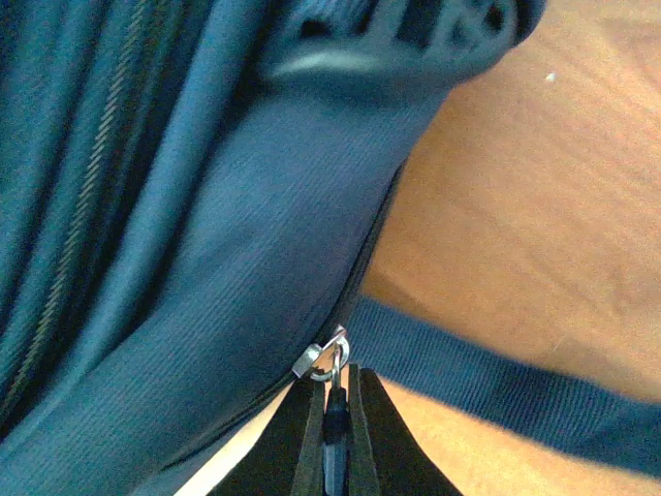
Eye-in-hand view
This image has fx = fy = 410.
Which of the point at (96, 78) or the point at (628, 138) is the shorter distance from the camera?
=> point at (96, 78)
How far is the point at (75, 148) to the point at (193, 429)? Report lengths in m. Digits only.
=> 0.049
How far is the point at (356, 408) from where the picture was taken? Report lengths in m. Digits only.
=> 0.071
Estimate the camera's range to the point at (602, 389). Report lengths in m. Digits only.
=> 0.126
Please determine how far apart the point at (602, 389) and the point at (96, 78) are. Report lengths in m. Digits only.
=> 0.154
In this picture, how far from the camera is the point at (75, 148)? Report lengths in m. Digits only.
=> 0.062
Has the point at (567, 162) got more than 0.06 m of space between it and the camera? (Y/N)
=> Y
